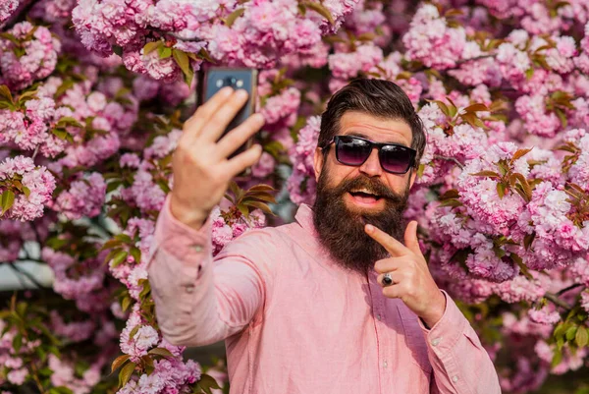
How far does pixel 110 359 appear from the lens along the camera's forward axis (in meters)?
5.21

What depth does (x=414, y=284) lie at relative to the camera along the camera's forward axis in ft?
6.93

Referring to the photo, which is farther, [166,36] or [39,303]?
[39,303]

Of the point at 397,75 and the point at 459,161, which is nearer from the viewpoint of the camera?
the point at 459,161

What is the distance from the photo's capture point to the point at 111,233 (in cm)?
468

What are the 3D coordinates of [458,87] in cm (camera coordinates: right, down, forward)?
(101, -67, 443)

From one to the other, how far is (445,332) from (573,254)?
2.77 ft

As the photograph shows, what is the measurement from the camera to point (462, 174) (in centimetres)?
295

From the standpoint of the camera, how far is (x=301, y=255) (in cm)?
246

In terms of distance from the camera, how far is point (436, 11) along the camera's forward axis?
14.4ft

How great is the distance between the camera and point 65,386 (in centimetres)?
450

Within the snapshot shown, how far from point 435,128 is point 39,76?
211 centimetres

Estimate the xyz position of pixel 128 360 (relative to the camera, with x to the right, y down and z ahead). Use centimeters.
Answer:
(-69, 67, 297)

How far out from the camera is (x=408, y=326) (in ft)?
8.14

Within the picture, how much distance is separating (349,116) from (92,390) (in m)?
3.07

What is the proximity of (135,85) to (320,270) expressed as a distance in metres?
2.76

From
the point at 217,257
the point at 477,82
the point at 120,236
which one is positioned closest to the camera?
the point at 217,257

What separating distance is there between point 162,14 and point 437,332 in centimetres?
164

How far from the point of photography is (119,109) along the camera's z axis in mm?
4344

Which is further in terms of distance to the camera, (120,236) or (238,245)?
(120,236)

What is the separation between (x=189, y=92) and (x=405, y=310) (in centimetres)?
296

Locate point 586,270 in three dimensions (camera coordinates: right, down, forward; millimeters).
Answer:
(1480, 373, 3652)

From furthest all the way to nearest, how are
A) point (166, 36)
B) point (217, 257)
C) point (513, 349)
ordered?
point (513, 349) > point (166, 36) > point (217, 257)
